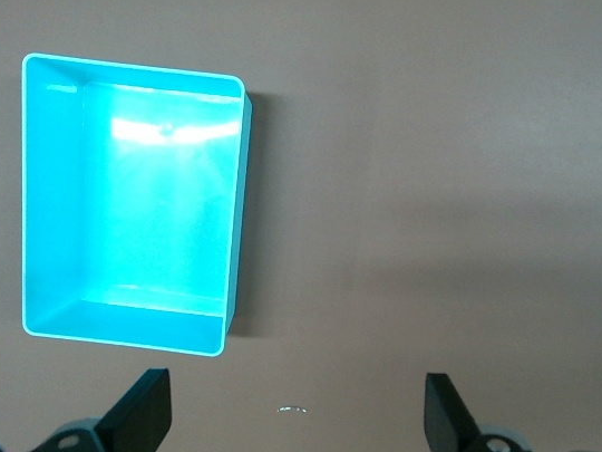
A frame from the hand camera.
Does the gap between the lens and the spot at (251, 154) exceed 100 cm? Answer yes or no. -> no
Give the depth of the spot at (591, 409) relative to the camera. (Unit: centimeters) No need to be exact. Number only. -> 60
How distant is the spot at (251, 154) from the spot at (591, 409) (centimeters)? No need to be exact. Number only. -> 61
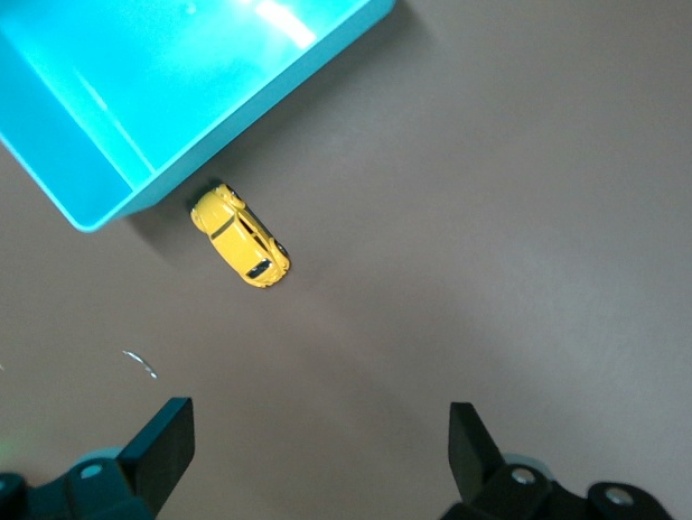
Does the gap between the lens and the spot at (317, 425) exceed 20 cm? Answer yes or no. -> yes
Give the depth of the spot at (598, 253) relative to the camera. (Unit: centimeters) No need to be exact. Number only. -> 42
How distant is the spot at (334, 166) from the spot at (300, 444) (centimeters)? No need to be exact. Number only. -> 30
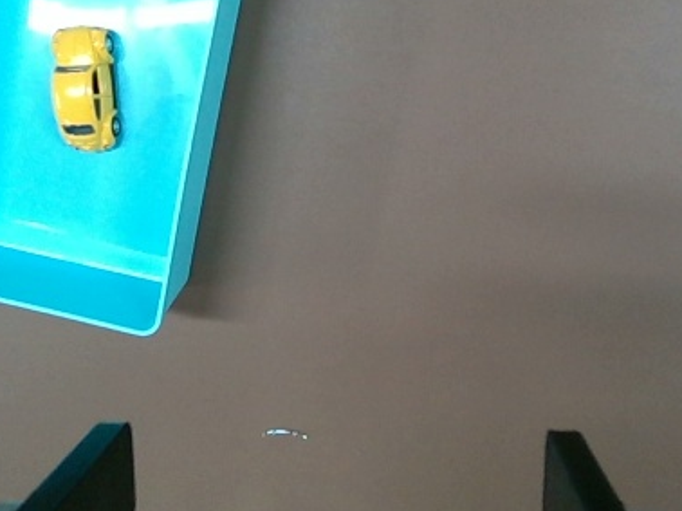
Does the gap between the lens and the spot at (381, 65) exceed 100 cm? Answer yes or no. -> no
Give the depth of the spot at (183, 215) relative to the camera. (Unit: centimeters) No need to be exact. Number only. -> 55
How distant is the spot at (381, 65) from the spot at (515, 508) (centimeters)? No need to be exact. Number only. -> 43
